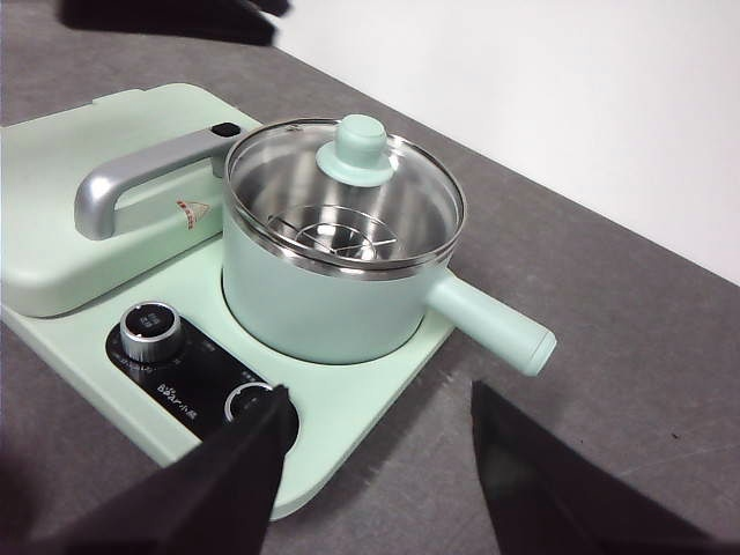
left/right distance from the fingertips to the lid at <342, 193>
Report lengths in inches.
Left: 1.0 inches

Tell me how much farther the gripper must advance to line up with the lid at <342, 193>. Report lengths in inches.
9.3 inches

